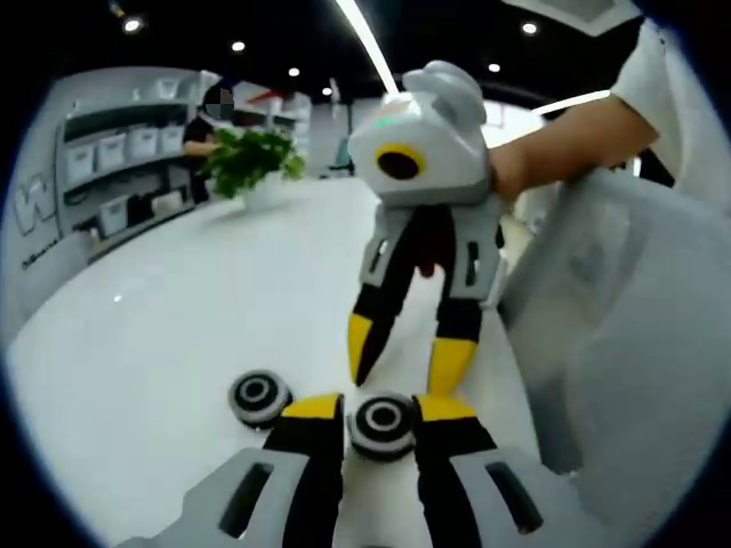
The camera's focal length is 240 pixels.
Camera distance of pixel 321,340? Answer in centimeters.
approximately 20.5 cm

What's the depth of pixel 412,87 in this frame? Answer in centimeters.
approximately 10.5 cm

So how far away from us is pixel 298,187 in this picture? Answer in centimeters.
approximately 124.8 cm

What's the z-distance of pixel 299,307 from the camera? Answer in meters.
approximately 0.248 m

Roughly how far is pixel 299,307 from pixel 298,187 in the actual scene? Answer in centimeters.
approximately 119.0 cm

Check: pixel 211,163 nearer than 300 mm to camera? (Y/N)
N

